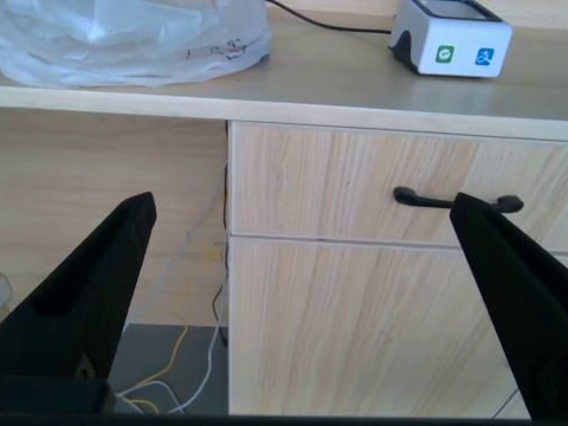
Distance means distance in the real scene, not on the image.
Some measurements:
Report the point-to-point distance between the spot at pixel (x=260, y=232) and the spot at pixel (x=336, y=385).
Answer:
~31.5 cm
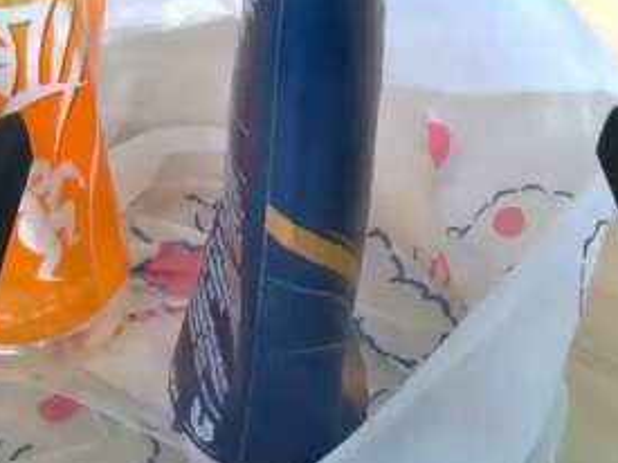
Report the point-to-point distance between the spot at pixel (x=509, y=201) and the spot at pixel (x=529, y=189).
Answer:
~0.9 cm
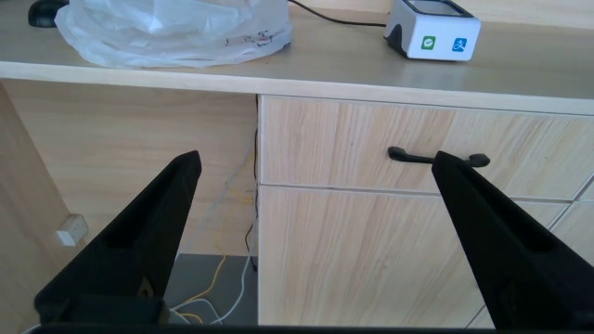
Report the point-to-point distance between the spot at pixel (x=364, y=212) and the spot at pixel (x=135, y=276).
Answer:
~38.9 cm
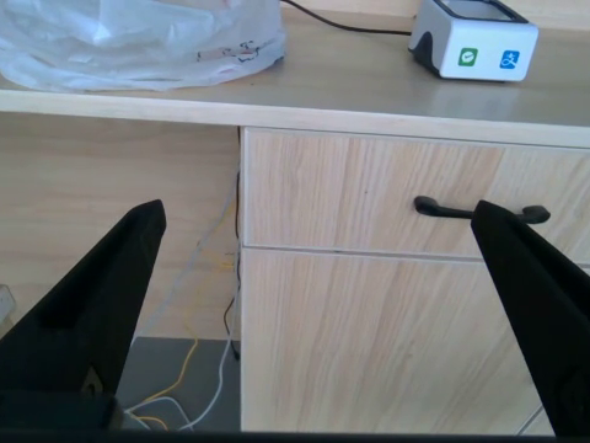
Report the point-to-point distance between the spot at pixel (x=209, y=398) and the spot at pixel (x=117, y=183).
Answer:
~58.4 cm
